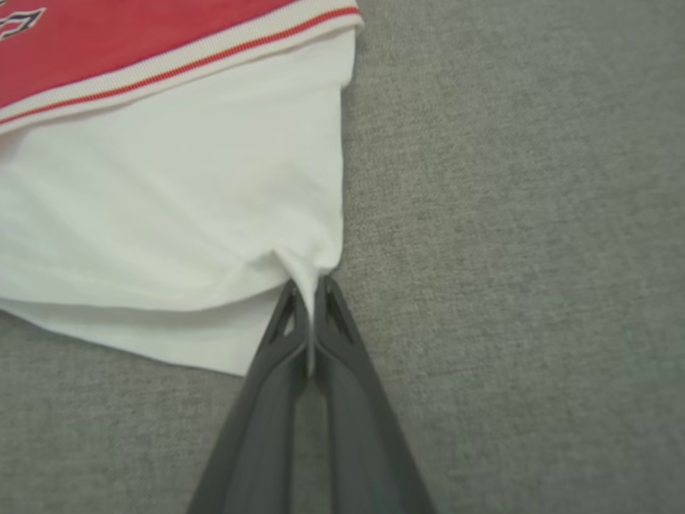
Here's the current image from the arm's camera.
**Question:** What's the camera's distance to the spot at pixel (x=424, y=168)?
**Answer:** ~10.9 centimetres

**Question:** the depth at the white sleeve at pixel (x=155, y=212)?
**Answer:** ~10.2 centimetres

**Question:** I'm wondering how far the white sleeve at pixel (x=155, y=212) is from the spot at pixel (x=113, y=73).
**Answer:** ~6.2 centimetres

**Question:** If I'm looking through this camera, how far away is the spot at pixel (x=113, y=73)?
**Answer:** ~12.2 centimetres

**Question:** Is the spot at pixel (x=451, y=109) more remote from the camera than the spot at pixel (x=380, y=12)? (Y/N)
**Answer:** N

**Question:** The spot at pixel (x=19, y=118) is how far from the spot at pixel (x=451, y=109)?
**Answer:** ~14.0 centimetres

**Question:** Given the spot at pixel (x=19, y=118) and the spot at pixel (x=516, y=367), return the one farther from the camera.
**Answer:** the spot at pixel (x=19, y=118)

**Question:** what is distance of the spot at pixel (x=407, y=82) to the camera
**Answer:** ~12.3 centimetres

